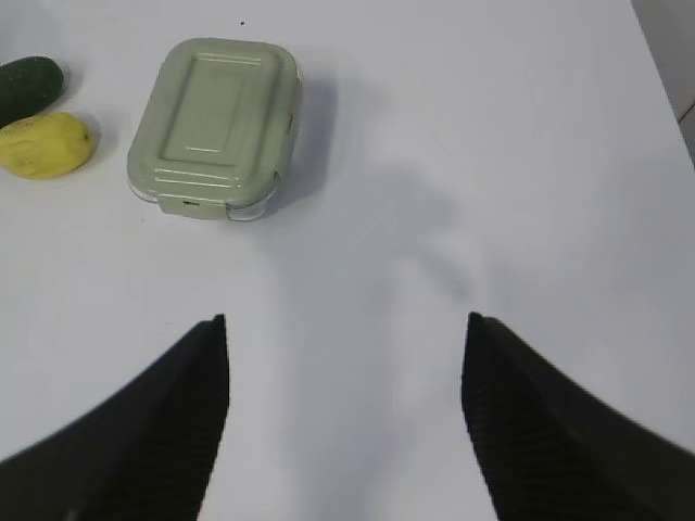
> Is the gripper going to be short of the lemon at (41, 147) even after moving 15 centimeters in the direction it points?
yep
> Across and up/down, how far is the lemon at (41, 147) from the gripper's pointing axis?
You'd move 21.4 centimeters left and 2.6 centimeters down.
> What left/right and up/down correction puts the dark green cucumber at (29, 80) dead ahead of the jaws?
Shift 24.3 centimeters left and 1.3 centimeters up.
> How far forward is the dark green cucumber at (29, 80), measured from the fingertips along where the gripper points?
34.8 centimeters.
